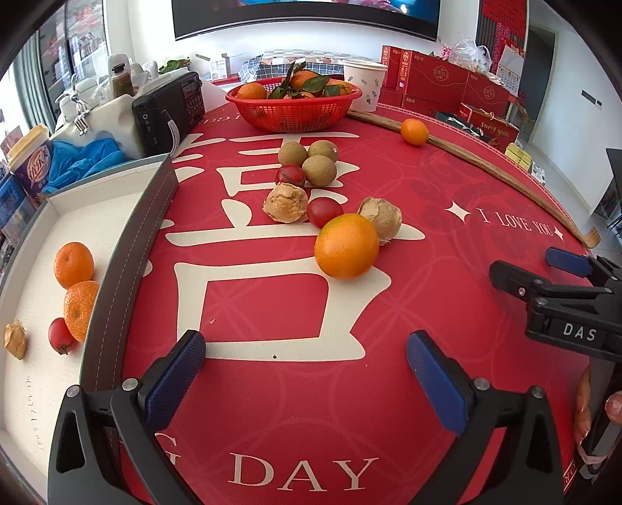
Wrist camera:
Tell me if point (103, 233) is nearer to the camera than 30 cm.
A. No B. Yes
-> B. Yes
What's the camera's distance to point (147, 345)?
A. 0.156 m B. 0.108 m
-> B. 0.108 m
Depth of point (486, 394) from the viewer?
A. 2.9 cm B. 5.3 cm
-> B. 5.3 cm
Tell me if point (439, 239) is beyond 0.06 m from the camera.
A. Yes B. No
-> A. Yes
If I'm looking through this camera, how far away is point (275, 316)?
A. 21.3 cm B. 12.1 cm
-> B. 12.1 cm
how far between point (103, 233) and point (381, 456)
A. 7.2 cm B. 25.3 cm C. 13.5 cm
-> B. 25.3 cm
